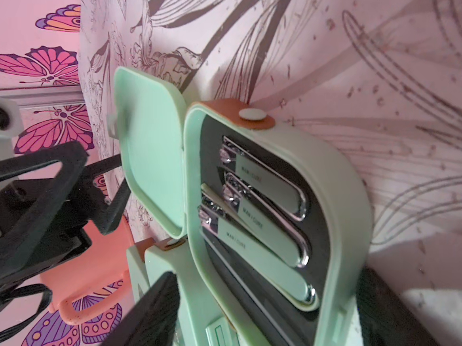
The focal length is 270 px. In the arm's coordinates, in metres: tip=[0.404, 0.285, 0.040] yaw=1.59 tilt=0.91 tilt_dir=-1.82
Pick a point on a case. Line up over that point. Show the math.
Case: pixel (159, 127)
Where the gripper would land: (291, 273)
Error right in the picture ~ -0.131 m
Error up in the picture ~ 0.031 m
Picture right, in the arm's axes = (cos(yaw), sin(yaw)) = (cos(1.59), sin(1.59)) = (-0.019, 1.000)
Picture up, in the arm's axes = (-sin(yaw), cos(yaw)) = (-1.000, -0.019)
Move = error right * picture right + error up * picture up = -0.131 * (-0.019, 1.000) + 0.031 * (-1.000, -0.019) = (-0.029, -0.132) m
Goal = tip + move = (0.404, 0.285) + (-0.029, -0.132) = (0.375, 0.153) m
Length of the move = sqrt((-0.029)**2 + (-0.132)**2) = 0.135 m
Already lined up (within 0.02 m)? 0.135 >= 0.02, so no
